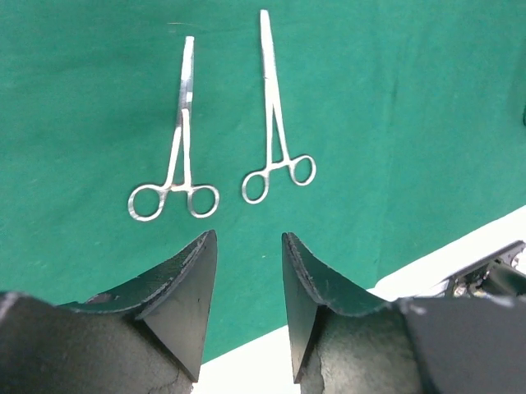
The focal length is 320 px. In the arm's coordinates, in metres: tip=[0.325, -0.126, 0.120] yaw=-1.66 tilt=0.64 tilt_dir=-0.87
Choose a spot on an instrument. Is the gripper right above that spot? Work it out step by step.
Instrument: pixel (186, 70)
Going straight down, the gripper lands at: (189, 169)
Error right in the picture ≈ 0.004 m
Error up in the picture ≈ 0.067 m
Picture right, in the arm's axes = (cos(yaw), sin(yaw)) = (cos(-1.66), sin(-1.66)) = (-0.089, -0.996)
Picture up, in the arm's axes = (-sin(yaw), cos(yaw)) = (0.996, -0.089)
Move = error right × picture right + error up × picture up = 0.004 × (-0.089, -0.996) + 0.067 × (0.996, -0.089) = (0.066, -0.010) m
Target = tip + move = (0.325, -0.126) + (0.066, -0.010) = (0.391, -0.136) m
Length of the move = √(0.066² + (-0.010)²) = 0.067 m
Lined up (within 0.02 m)? 0.067 ≥ 0.02, so no
